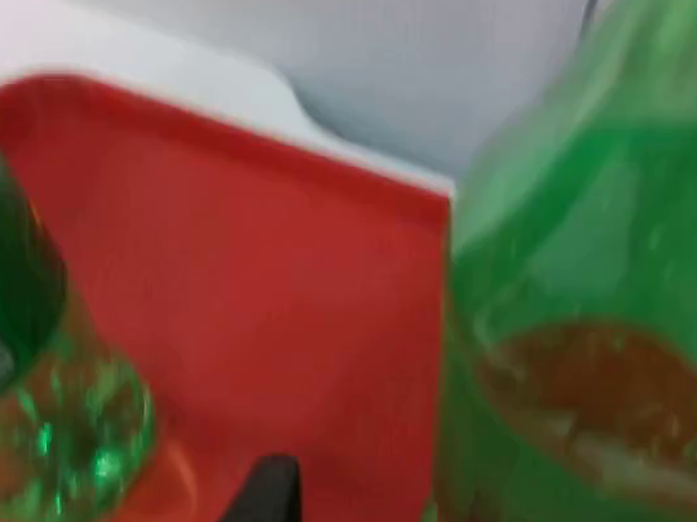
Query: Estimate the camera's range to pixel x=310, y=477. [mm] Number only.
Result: 251
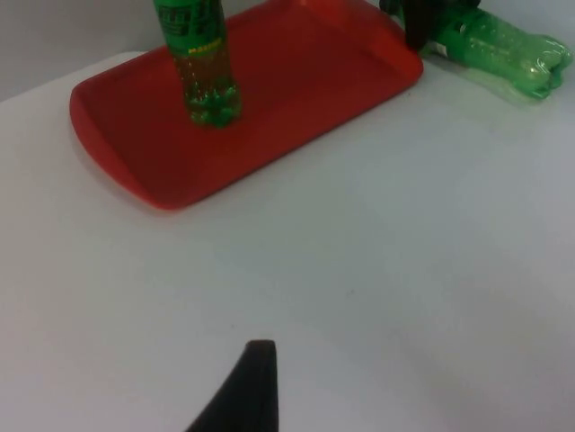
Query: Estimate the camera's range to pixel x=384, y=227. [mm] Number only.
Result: 504
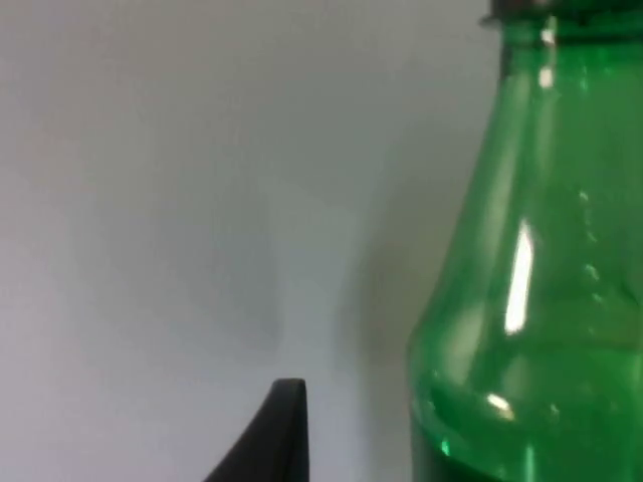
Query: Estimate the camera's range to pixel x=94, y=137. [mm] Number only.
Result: 131
